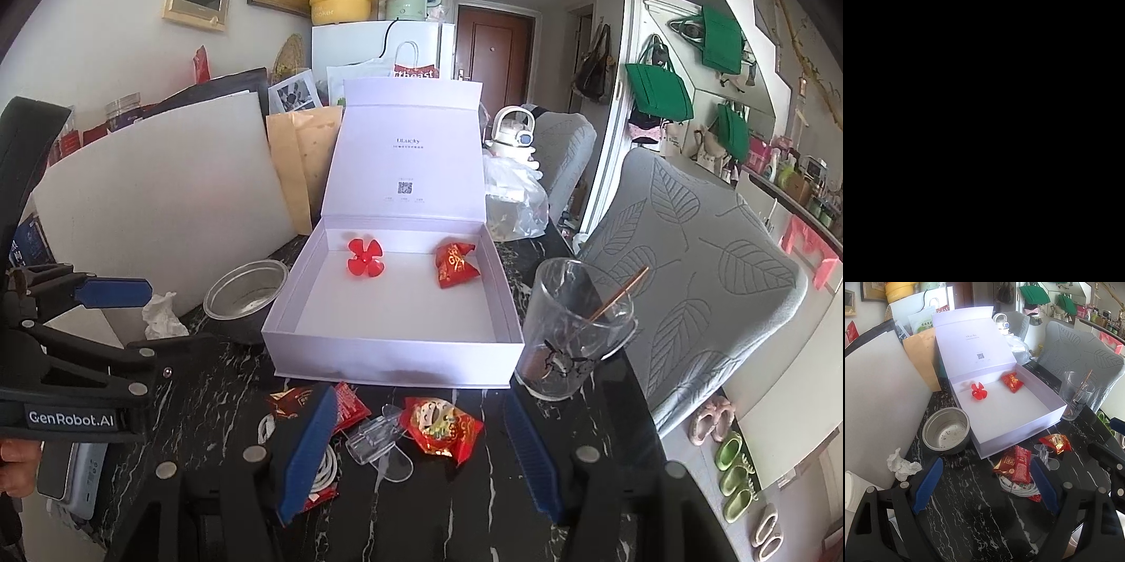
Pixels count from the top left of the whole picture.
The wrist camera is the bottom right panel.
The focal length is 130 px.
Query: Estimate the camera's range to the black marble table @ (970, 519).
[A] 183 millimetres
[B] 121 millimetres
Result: [A] 183 millimetres
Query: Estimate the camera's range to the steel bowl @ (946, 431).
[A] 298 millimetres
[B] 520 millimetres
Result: [A] 298 millimetres
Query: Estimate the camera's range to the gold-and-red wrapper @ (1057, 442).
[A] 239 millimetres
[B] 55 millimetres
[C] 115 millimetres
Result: [A] 239 millimetres
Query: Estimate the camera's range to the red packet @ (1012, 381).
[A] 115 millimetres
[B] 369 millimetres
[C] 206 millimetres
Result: [B] 369 millimetres
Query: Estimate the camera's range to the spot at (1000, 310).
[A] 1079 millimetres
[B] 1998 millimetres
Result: [B] 1998 millimetres
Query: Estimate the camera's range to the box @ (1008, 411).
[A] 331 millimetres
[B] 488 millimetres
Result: [A] 331 millimetres
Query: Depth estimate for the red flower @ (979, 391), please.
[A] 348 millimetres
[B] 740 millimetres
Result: [A] 348 millimetres
